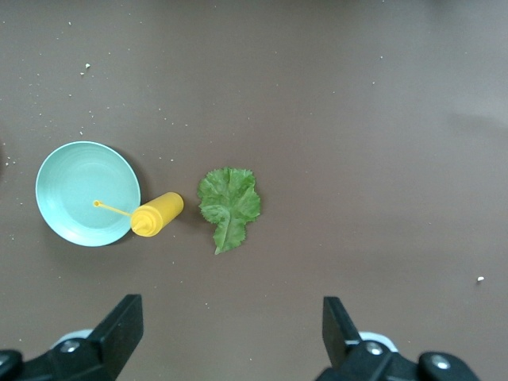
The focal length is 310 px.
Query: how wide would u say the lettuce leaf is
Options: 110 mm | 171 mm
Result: 110 mm
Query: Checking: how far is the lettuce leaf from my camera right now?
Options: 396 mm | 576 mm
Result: 576 mm
